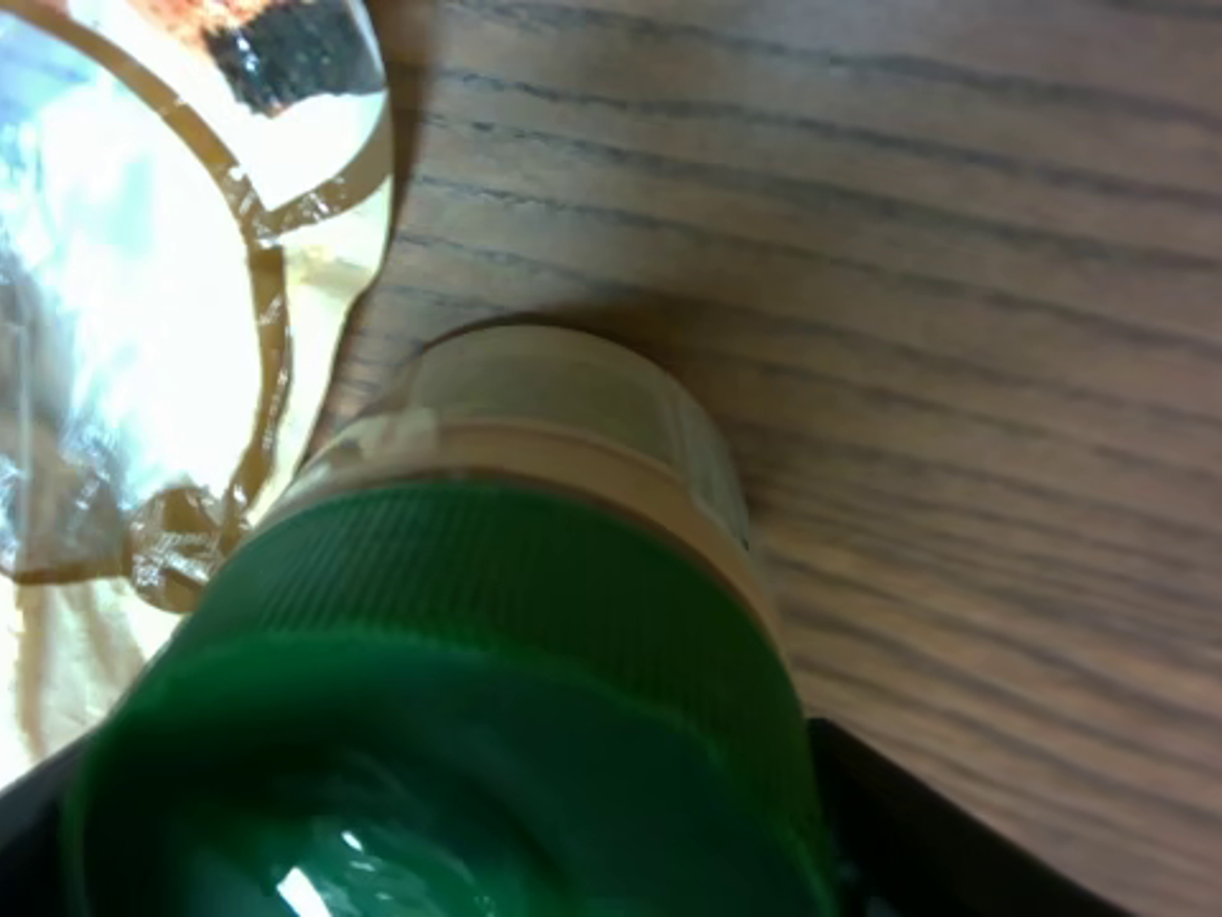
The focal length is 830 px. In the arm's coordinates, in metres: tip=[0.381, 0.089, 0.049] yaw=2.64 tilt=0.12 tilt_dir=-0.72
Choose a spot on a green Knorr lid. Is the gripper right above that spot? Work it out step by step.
Green Knorr lid: pixel (456, 722)
Spot straight below the gripper: (536, 528)
Offset right in the image: about 0.000 m
Offset up in the image: about 0.027 m, after correcting for the viewing angle (in raw pixels, the point is below the landing spot)
Image right, in the arm's axes = (cos(yaw), sin(yaw)) = (cos(2.64), sin(2.64)) = (-0.877, 0.481)
Image up, in the arm's axes = (-sin(yaw), cos(yaw)) = (-0.481, -0.877)
Move = offset right * image right + offset up * image up = 0.000 * (-0.877, 0.481) + 0.027 * (-0.481, -0.877) = (-0.013, -0.024) m
Goal = tip + move = (0.381, 0.089) + (-0.013, -0.024) = (0.368, 0.065) m
Distance to move = sqrt((-0.013)^2 + (-0.024)^2) = 0.027 m
Lined up (within 0.02 m)? 0.027 >= 0.02, so no
